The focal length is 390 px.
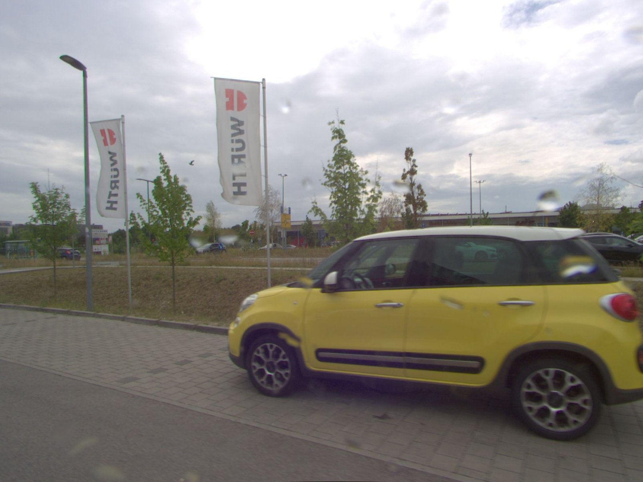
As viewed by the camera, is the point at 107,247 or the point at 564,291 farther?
the point at 107,247

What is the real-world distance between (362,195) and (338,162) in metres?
1.12

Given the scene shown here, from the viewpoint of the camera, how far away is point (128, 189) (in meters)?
16.4

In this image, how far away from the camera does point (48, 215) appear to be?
16227 mm

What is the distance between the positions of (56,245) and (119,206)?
130 inches

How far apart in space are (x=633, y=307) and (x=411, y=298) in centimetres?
168

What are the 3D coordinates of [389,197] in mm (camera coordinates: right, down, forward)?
(7031, -4304, 40650)

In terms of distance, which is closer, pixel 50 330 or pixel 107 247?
pixel 50 330

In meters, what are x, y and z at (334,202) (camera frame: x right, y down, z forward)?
(0.36, -1.03, 11.01)

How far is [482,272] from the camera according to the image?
3.29 m

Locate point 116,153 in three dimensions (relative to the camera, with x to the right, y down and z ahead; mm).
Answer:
(-8506, -3510, 16788)

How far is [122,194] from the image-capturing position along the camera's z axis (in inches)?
657

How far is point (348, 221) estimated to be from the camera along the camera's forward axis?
10.4 meters

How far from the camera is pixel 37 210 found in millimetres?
17009

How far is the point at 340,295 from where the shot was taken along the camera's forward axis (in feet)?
12.4

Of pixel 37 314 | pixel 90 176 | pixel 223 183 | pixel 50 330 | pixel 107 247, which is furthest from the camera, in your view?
pixel 107 247

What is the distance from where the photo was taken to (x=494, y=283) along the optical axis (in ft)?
10.6

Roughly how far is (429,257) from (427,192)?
15739mm

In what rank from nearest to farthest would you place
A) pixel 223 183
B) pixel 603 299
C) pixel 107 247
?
pixel 603 299, pixel 223 183, pixel 107 247

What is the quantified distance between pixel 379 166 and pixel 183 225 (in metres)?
7.37

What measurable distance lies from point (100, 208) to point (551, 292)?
58.2 ft

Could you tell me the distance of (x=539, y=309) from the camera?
3038mm

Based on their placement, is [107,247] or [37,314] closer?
[37,314]
